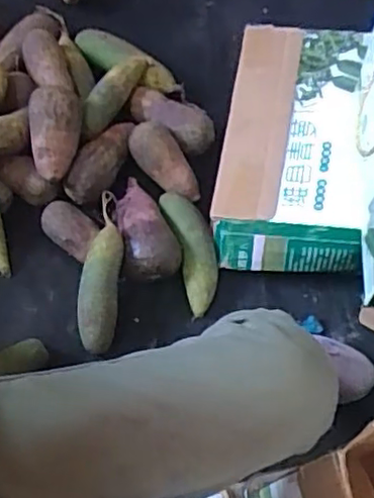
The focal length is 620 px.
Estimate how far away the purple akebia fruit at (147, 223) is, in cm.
93.1
